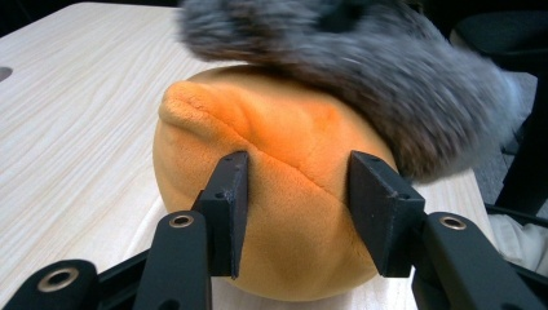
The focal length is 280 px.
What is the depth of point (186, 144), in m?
0.10
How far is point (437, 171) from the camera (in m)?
0.12
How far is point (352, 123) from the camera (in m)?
0.10
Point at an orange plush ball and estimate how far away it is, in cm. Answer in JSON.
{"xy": [278, 194], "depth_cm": 9.3}
